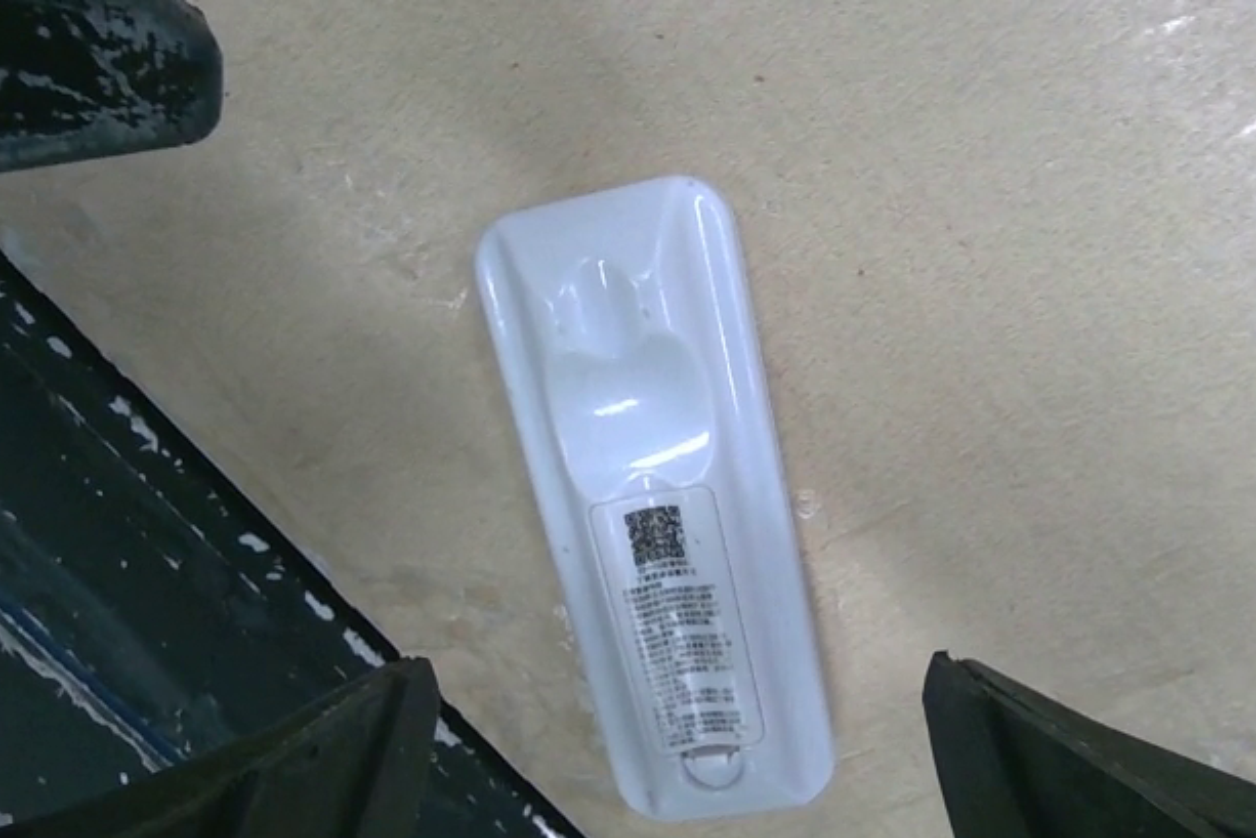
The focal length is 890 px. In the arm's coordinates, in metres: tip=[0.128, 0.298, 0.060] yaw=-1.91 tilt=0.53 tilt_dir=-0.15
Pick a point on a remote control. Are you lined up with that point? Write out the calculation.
Remote control: at (658, 533)
Spot straight below the gripper: (696, 602)
Error right in the picture ≈ -0.007 m
Error up in the picture ≈ 0.013 m
Picture right, in the arm's axes = (cos(yaw), sin(yaw)) = (cos(-1.91), sin(-1.91)) = (-0.333, -0.943)
Picture up, in the arm's axes = (-sin(yaw), cos(yaw)) = (0.943, -0.333)
Move = error right × picture right + error up × picture up = -0.007 × (-0.333, -0.943) + 0.013 × (0.943, -0.333) = (0.015, 0.002) m
New position = tip + move = (0.128, 0.298) + (0.015, 0.002) = (0.143, 0.300) m
Length of the move = √(0.015² + 0.002²) = 0.015 m
Lined up (within 0.02 m)? 0.015 < 0.02, so yes
